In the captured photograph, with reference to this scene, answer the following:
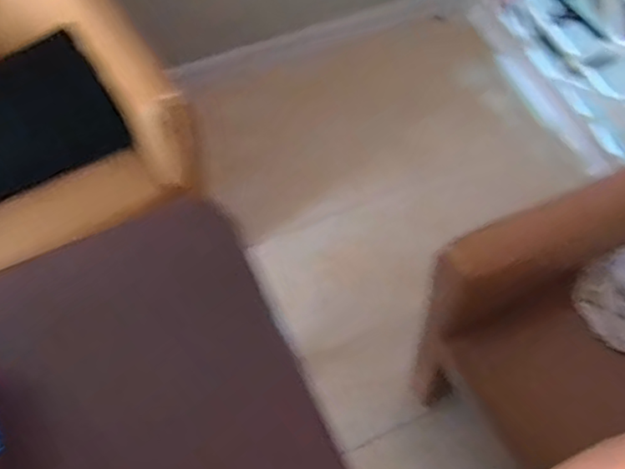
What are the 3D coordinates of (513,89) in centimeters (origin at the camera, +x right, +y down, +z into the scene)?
(67.4, -48.8, 200.7)

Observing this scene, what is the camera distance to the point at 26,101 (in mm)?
1405

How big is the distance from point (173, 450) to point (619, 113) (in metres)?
1.535

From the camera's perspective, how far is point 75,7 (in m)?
1.274

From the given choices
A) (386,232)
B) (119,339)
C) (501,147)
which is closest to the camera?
(119,339)

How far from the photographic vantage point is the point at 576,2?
2.071 meters

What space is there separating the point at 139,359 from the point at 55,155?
0.735m

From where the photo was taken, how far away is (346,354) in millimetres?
1789

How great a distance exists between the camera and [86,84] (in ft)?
4.632

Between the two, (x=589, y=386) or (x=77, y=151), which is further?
(x=77, y=151)

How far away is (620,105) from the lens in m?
1.727

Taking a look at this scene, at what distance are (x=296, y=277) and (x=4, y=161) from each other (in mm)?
812

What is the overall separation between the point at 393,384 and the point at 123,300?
1.013 metres

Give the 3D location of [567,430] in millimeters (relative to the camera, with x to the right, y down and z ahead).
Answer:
(498, 384, 1160)

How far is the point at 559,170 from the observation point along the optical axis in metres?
1.950

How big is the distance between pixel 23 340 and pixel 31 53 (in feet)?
2.472

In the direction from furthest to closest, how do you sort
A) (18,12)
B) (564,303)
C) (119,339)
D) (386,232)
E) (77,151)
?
(386,232) > (77,151) > (18,12) > (564,303) > (119,339)

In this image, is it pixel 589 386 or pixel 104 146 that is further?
pixel 104 146

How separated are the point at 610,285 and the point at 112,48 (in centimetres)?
109.0

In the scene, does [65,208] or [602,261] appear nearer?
[602,261]

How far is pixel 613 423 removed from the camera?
1.125 m

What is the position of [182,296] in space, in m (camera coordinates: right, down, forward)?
(-0.195, 0.094, 0.948)

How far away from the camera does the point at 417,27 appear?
2065 mm
